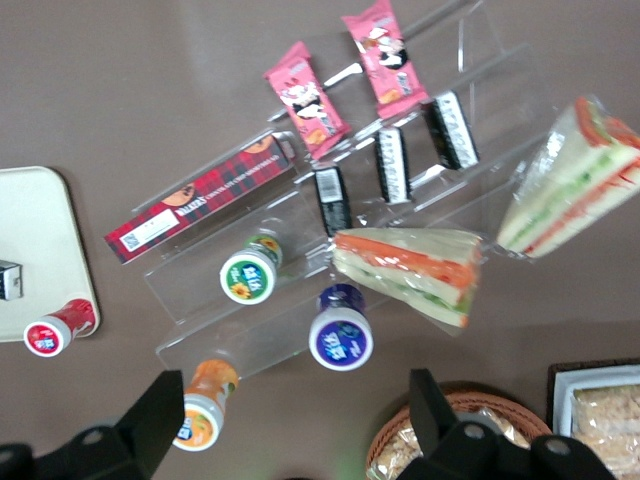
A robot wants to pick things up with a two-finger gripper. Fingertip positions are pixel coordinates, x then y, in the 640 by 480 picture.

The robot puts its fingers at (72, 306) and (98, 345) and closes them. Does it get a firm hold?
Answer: No

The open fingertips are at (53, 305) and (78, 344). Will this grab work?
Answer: Yes

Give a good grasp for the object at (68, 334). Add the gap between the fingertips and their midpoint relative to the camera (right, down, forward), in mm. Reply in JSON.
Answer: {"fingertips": [[41, 307], [77, 348]], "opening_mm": 76, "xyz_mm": [-381, 127, 549]}

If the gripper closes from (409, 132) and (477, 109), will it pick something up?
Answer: Yes

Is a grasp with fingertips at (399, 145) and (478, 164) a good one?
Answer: No

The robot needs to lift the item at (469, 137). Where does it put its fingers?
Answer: [[423, 142], [470, 121]]

